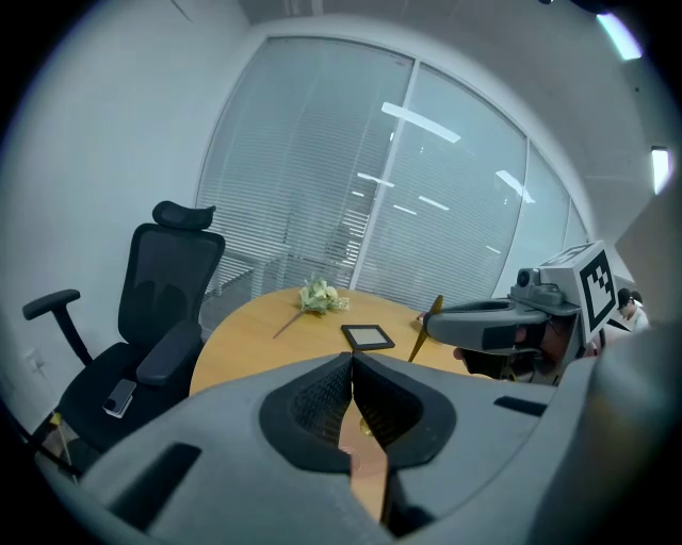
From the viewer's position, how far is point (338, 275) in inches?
35.77

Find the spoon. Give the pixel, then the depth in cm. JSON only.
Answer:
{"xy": [423, 334], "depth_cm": 14.0}

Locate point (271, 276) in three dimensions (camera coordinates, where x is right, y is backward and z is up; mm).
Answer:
(-439, -900, -20)

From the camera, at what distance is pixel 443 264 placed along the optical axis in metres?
0.910

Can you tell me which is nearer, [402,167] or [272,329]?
[272,329]

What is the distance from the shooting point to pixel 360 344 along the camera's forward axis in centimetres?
45.0

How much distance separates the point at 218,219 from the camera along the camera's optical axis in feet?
2.572

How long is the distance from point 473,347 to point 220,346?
0.447 meters

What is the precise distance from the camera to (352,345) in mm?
441

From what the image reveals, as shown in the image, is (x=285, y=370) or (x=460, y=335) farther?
(x=460, y=335)

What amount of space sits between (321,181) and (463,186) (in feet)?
2.770

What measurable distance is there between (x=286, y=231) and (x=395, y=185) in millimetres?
641

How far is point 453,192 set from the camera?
0.795m

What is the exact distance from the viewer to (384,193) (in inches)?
31.01

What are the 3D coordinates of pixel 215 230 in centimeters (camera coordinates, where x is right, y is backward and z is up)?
(-78.2, -80.1, 25.7)

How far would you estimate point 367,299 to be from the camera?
2.708ft

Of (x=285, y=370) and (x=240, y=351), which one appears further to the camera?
(x=240, y=351)

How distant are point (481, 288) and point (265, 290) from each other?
1.486 meters
